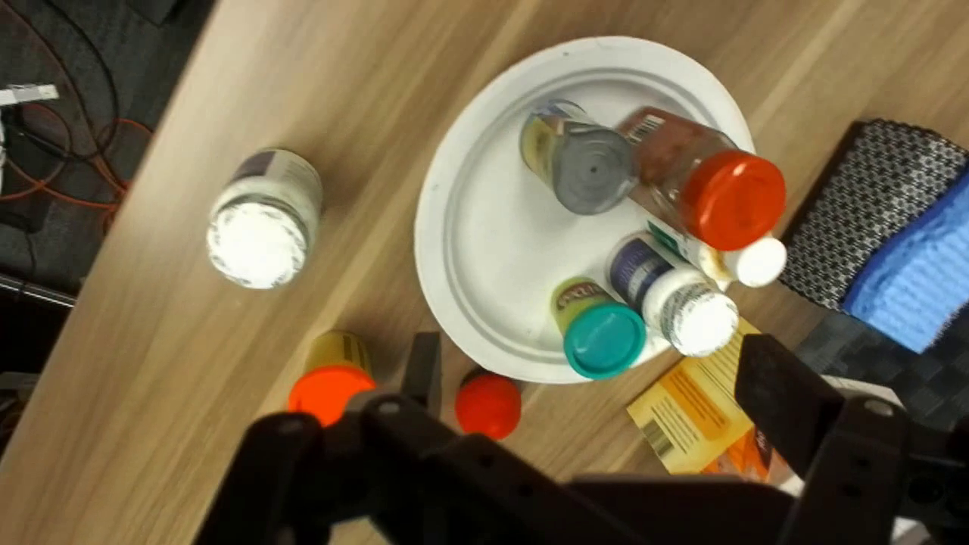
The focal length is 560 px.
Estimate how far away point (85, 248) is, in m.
1.316
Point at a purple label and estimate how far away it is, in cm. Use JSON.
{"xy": [637, 266], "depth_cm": 33.4}
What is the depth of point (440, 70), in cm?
29.8
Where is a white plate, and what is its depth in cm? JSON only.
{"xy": [503, 243], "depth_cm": 34.6}
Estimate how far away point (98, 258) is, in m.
0.305
